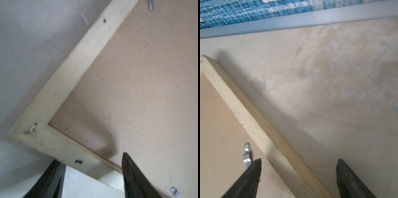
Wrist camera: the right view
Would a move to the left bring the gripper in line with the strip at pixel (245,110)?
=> Yes
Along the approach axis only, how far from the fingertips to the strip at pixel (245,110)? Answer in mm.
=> 43 millimeters
